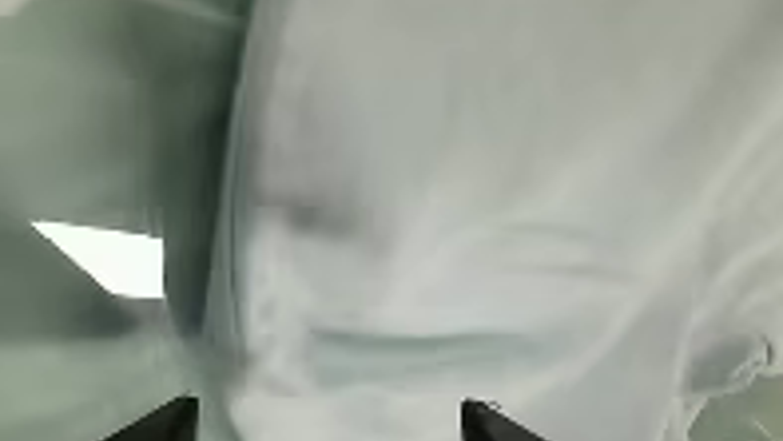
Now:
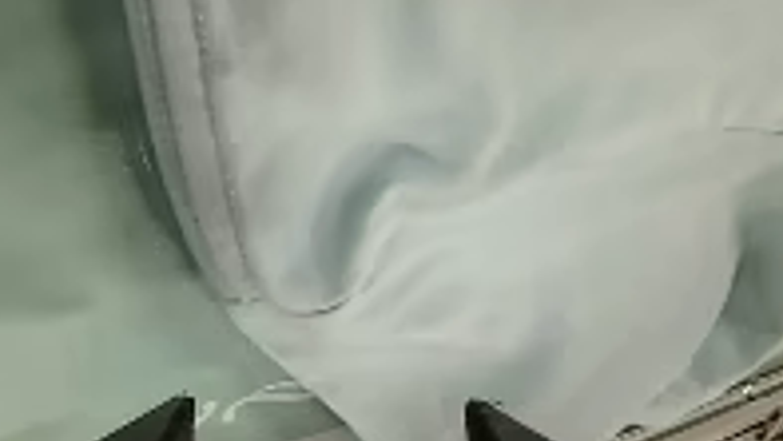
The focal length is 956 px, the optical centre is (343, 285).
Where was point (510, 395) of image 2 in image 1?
out of view
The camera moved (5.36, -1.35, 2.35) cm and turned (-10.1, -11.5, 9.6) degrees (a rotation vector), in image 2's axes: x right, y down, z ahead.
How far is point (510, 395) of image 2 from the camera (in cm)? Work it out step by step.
Same point in image 1: out of view, so can't triangulate
Estimated depth ≈ 26.0 cm
